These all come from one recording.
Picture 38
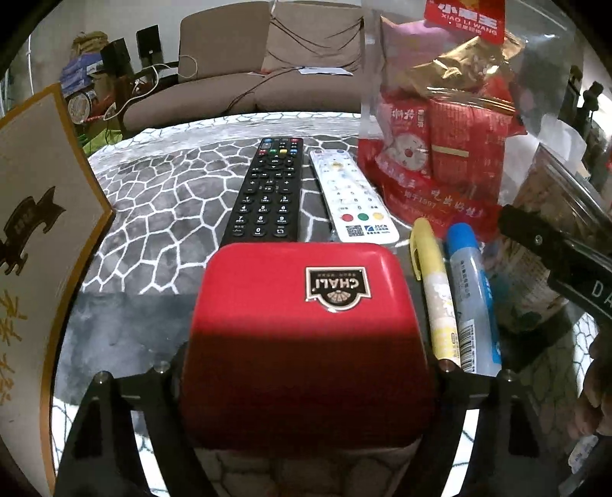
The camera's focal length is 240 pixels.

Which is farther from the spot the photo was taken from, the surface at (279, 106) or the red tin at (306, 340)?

Looks like the surface at (279, 106).

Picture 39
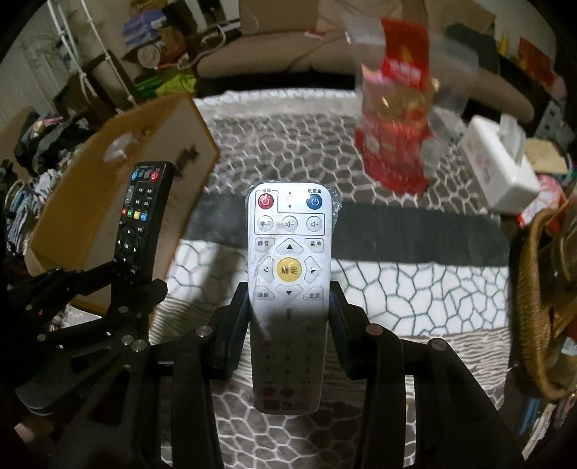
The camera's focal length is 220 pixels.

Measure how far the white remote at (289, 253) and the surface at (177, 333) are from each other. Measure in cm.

Just about 26.0 cm.

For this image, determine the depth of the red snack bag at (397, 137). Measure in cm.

25.4 cm.

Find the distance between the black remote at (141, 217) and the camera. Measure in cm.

14.6 cm or so.

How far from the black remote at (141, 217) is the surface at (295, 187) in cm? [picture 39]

12.4 cm

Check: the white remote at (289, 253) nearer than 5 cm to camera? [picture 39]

No

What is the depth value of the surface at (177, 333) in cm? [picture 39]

About 26.8 cm.

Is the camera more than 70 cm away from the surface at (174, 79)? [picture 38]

Yes

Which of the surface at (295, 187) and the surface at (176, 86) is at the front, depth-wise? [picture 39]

The nearer one is the surface at (295, 187).

